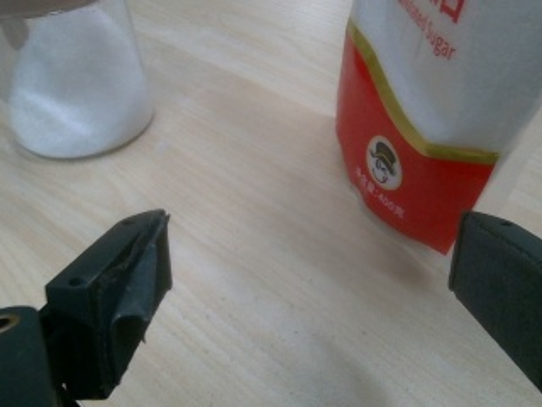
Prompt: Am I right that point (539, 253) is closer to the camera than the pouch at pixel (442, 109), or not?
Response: Yes

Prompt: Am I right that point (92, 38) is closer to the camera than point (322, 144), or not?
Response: Yes

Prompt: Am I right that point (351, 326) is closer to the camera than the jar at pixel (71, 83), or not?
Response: Yes

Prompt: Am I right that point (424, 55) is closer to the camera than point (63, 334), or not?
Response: No

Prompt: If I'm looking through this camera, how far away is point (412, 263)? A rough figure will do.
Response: 16 cm

